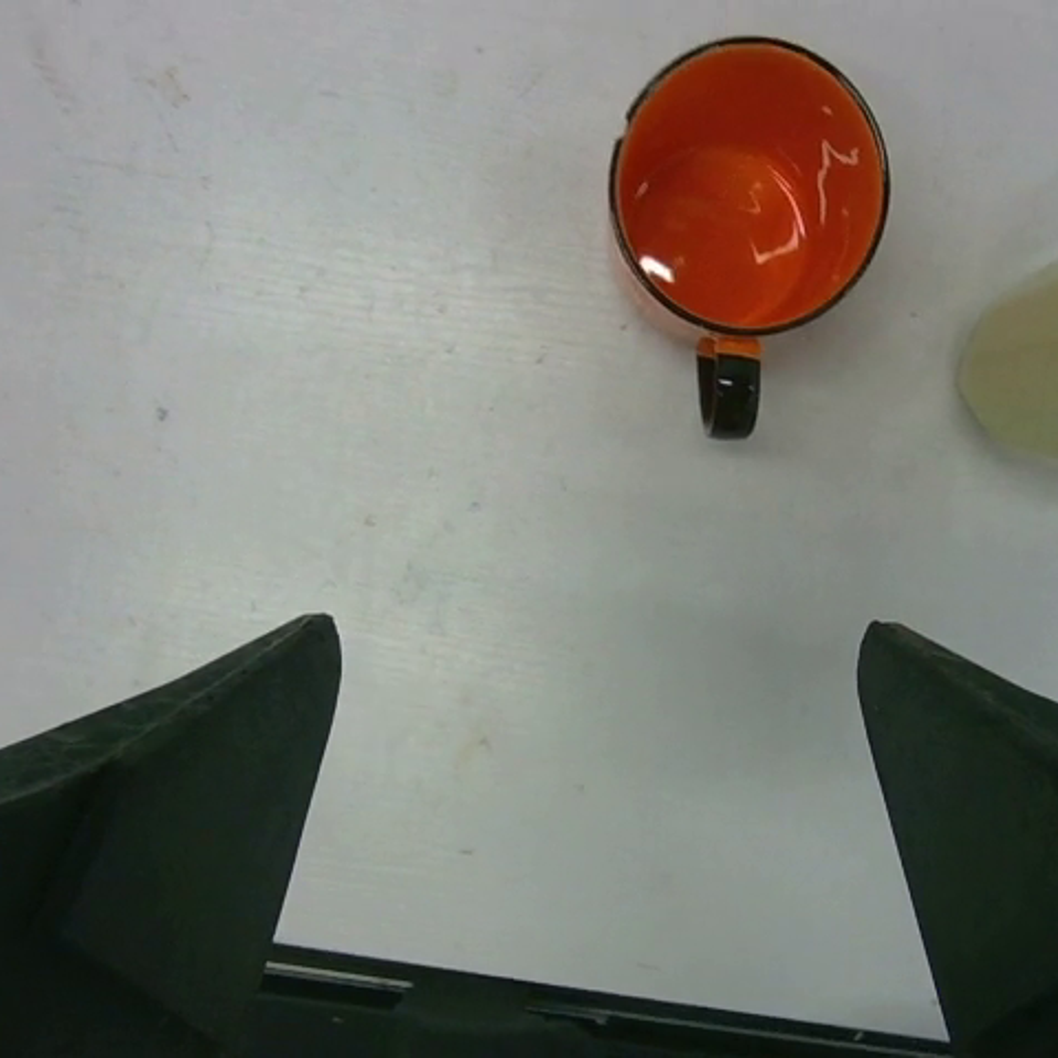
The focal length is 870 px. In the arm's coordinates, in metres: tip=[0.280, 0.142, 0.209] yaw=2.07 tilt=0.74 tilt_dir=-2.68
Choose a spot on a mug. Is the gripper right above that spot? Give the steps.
Mug: pixel (748, 164)
Spot straight below the gripper: (586, 507)
Offset right in the image ≈ 0.062 m
Offset up in the image ≈ 0.136 m
Image right, in the arm's axes = (cos(yaw), sin(yaw)) = (cos(2.07), sin(2.07)) = (-0.479, 0.878)
Image up, in the arm's axes = (-sin(yaw), cos(yaw)) = (-0.878, -0.479)
Move = offset right × image right + offset up × image up = 0.062 × (-0.479, 0.878) + 0.136 × (-0.878, -0.479) = (-0.149, -0.011) m
New position = tip + move = (0.280, 0.142) + (-0.149, -0.011) = (0.131, 0.131) m
Distance to move = √((-0.149)² + (-0.011)²) = 0.149 m
Lined up (within 0.02 m)? 0.149 ≥ 0.02, so no
